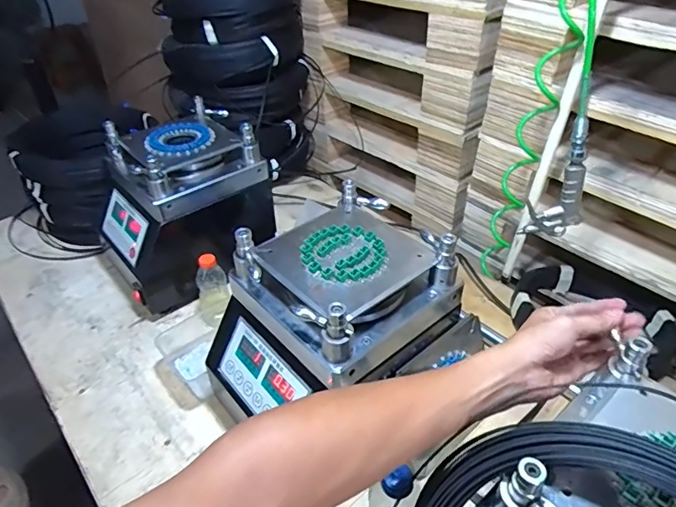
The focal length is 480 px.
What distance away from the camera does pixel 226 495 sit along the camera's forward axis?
0.921 feet

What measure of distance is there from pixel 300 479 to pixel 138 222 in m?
0.658

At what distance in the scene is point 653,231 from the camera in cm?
90.5

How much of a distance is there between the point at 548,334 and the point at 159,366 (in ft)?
2.051

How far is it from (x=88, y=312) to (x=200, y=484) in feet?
2.464

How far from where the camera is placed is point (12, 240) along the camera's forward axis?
44.02 inches

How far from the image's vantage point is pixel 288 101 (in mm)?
1220

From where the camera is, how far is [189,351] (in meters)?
0.820

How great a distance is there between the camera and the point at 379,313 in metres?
0.554

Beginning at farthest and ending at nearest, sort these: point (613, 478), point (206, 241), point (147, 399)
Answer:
point (206, 241), point (147, 399), point (613, 478)

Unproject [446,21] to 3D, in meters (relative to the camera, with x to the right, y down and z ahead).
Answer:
(0.211, -0.451, 0.925)

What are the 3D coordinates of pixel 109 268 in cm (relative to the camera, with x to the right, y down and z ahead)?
(-48.7, 3.1, 101.5)

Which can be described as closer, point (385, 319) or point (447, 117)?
point (385, 319)

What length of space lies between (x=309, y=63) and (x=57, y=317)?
0.827m

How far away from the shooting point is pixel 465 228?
1.087 m

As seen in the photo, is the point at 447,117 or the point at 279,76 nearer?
the point at 447,117

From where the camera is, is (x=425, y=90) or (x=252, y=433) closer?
(x=252, y=433)

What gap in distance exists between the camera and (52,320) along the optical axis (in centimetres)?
91.1

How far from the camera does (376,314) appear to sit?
55.5 cm

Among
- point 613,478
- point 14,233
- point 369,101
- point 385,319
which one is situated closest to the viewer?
point 613,478

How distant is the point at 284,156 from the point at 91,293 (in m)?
0.557

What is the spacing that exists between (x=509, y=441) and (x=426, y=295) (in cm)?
23.3

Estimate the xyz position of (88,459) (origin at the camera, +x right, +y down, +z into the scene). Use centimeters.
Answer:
(-36.2, 29.9, 69.1)
